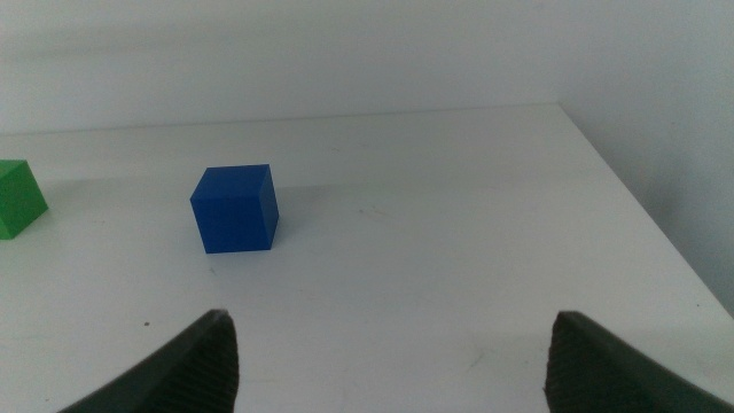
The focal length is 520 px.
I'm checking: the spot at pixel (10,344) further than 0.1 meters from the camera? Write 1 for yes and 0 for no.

1

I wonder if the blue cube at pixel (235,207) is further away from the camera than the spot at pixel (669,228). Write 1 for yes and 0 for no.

0

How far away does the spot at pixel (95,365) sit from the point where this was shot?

31.5 centimeters, roughly.

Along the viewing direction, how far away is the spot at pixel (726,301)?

Roughly 53.0 centimeters.

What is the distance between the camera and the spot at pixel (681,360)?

I'd estimate 30.0 centimeters.

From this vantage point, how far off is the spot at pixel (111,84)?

63.9 centimeters.

